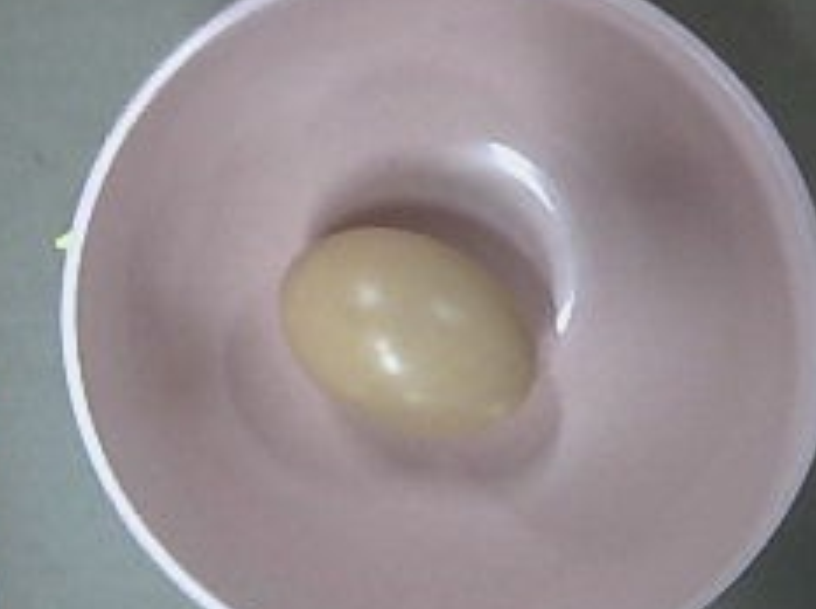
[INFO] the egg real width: 5.7 centimetres
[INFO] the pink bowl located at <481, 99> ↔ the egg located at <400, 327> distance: 5.5 centimetres
